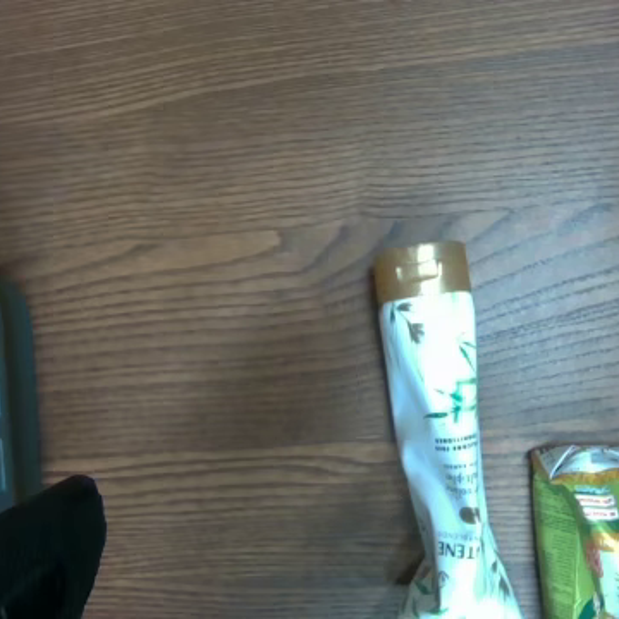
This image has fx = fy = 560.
the tube located at column 461, row 587 lateral displacement: 0.035 m right
L/R offset to the gold cap located at column 423, row 269: 0.019 m right
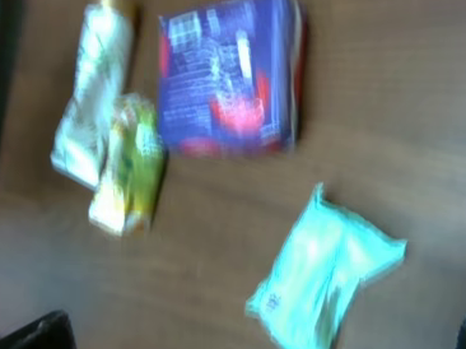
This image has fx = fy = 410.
the packet located at column 338, row 252 lateral displacement: 0.054 m right
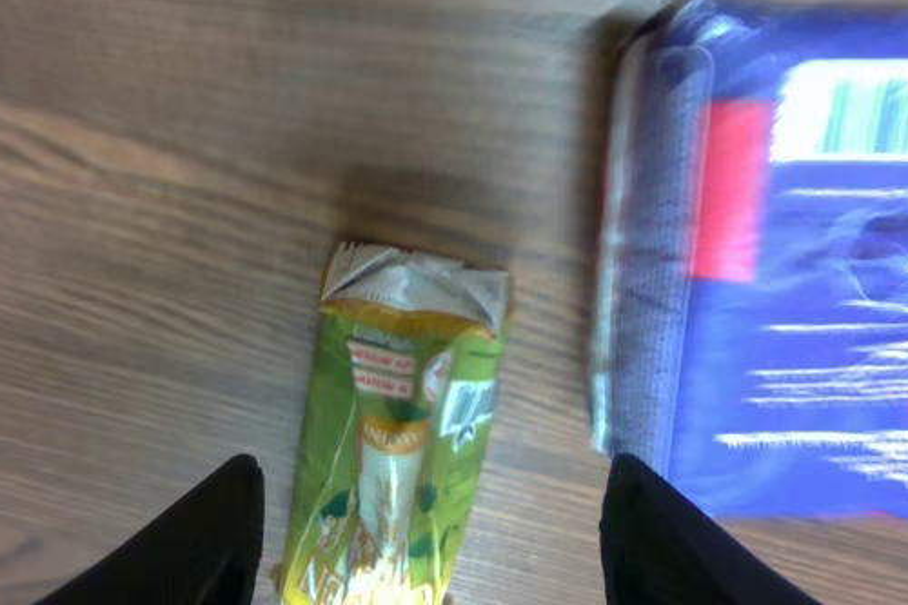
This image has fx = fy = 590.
the striped barcode located at column 876, row 111 lateral displacement: 0.090 m right
